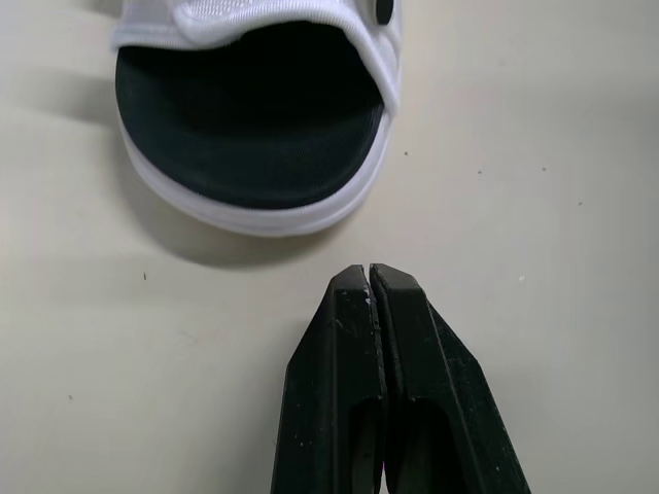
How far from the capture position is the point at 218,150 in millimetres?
118

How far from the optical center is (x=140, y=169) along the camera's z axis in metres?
0.123

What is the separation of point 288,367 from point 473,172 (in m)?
0.103

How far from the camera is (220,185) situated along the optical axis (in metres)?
0.113

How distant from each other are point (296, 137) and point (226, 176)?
0.079 feet

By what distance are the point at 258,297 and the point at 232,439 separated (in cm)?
3.8

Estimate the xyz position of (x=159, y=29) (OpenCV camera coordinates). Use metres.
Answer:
(-0.051, -0.064, 0.118)

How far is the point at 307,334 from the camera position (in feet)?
0.233

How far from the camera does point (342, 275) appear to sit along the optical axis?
0.298ft

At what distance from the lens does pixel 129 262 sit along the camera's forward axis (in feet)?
0.397

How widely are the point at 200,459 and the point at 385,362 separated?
6.0cm

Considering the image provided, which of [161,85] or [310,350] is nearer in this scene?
[310,350]

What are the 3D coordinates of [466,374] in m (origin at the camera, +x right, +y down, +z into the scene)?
(0.021, 0.020, 0.063)

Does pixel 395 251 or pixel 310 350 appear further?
pixel 395 251

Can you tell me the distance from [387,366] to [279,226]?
6.1cm

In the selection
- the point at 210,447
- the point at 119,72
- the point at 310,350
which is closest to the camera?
the point at 310,350

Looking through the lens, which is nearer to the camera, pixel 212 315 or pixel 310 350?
pixel 310 350

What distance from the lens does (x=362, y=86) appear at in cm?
13.0

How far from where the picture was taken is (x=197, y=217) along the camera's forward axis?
0.389 ft

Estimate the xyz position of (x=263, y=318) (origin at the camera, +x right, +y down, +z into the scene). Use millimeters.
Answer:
(-19, 20, 114)

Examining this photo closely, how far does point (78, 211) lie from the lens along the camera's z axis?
0.421 ft

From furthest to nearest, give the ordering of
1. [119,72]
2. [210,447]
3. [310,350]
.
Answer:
[119,72]
[210,447]
[310,350]

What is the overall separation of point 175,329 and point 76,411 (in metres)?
0.030
